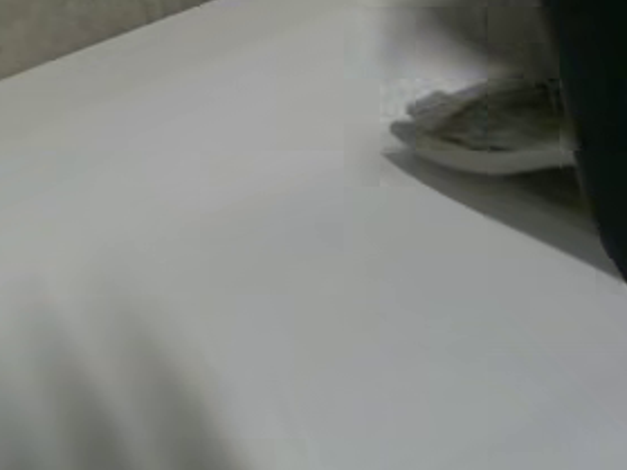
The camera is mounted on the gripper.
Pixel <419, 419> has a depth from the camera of 23.3 centimeters.
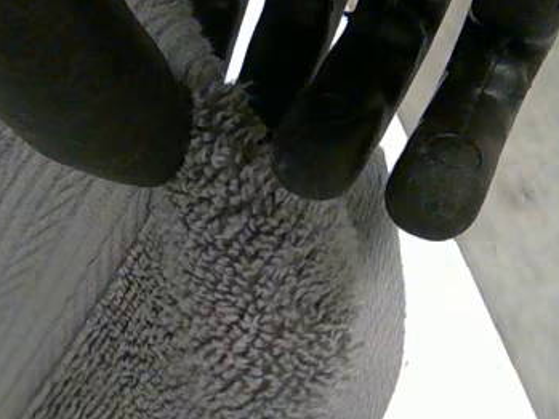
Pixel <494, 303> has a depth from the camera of 60.3 centimeters.
